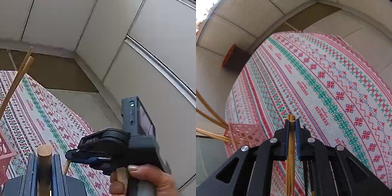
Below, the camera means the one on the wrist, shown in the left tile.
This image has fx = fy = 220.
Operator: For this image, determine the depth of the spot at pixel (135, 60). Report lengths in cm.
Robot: 109.6 centimetres.
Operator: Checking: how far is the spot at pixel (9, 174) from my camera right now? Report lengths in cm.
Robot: 36.3 centimetres.
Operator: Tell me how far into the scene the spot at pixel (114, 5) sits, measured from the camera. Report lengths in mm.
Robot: 1215 millimetres.
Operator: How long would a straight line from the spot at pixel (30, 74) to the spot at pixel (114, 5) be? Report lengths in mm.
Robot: 643 millimetres.
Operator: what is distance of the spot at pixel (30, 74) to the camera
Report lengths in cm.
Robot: 117.9 centimetres.
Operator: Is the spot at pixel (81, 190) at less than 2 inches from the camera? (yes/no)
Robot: No.
